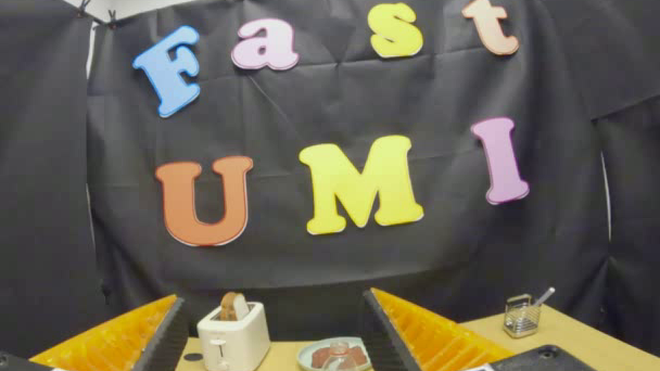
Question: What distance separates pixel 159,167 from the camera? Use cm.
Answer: 103.6cm

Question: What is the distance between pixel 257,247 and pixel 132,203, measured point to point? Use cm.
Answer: 43.5cm

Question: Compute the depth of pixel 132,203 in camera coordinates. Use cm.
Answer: 100.2cm

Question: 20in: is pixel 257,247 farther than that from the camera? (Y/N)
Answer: Y

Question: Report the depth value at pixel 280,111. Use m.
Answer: 1.079m

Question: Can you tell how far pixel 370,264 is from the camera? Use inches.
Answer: 39.3in

